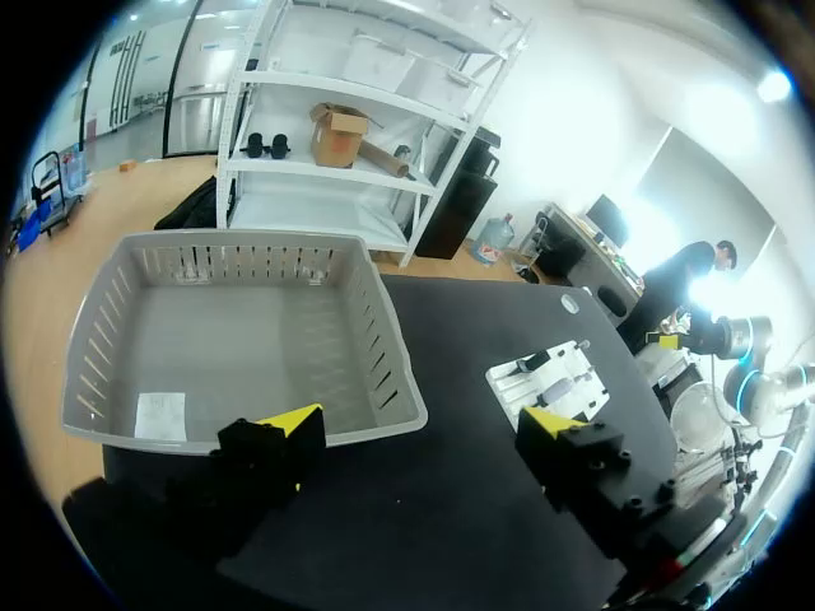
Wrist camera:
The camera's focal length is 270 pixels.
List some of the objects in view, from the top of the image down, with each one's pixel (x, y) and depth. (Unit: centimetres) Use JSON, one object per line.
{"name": "cardboard box", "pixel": [339, 131], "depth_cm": 93.3}
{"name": "cardboard tube", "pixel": [369, 152], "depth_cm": 126.8}
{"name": "white metal shelf", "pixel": [362, 171], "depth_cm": 114.0}
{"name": "white metal shelf", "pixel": [310, 214], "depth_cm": 149.2}
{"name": "computer monitor", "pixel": [605, 214], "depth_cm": 208.0}
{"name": "clear plastic water jug", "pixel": [496, 236], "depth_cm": 205.1}

